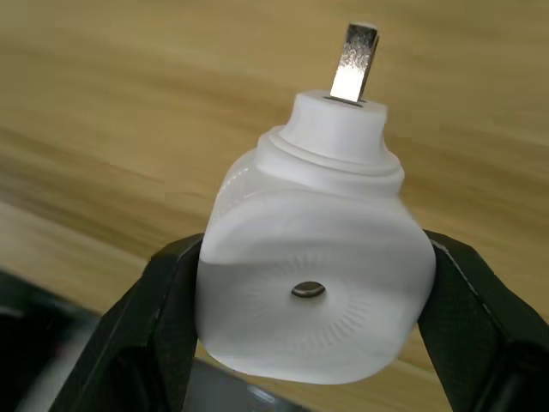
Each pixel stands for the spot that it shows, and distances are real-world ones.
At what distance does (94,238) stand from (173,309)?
21.0cm

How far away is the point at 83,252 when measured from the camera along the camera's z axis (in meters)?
0.252

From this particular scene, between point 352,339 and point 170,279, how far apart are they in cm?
5.0

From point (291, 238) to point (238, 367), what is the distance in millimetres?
41

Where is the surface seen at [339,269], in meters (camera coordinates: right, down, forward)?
(0.015, 0.015, 0.078)

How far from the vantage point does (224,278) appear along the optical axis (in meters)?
0.078

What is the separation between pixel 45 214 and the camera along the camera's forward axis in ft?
0.843

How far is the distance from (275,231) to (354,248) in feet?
0.059

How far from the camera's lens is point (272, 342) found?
0.087m

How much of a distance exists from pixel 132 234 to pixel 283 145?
192 mm

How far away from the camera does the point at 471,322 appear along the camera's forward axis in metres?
0.065

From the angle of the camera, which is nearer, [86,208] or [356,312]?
[356,312]

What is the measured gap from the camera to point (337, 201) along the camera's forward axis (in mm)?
71

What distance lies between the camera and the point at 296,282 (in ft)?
0.264

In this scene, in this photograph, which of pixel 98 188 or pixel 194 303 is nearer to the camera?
pixel 194 303

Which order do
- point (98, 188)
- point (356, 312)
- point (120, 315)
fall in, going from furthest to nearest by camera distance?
point (98, 188), point (356, 312), point (120, 315)

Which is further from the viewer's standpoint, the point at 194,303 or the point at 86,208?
the point at 86,208

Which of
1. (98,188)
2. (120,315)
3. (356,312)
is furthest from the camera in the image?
(98,188)

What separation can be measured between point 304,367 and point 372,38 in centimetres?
8.3

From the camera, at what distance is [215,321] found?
8.3 centimetres

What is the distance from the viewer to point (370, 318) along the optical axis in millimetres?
84

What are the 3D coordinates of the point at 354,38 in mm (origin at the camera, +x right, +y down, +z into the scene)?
(18, -37, 73)

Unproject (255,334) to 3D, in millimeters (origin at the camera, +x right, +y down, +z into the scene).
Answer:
(-5, 33, 86)
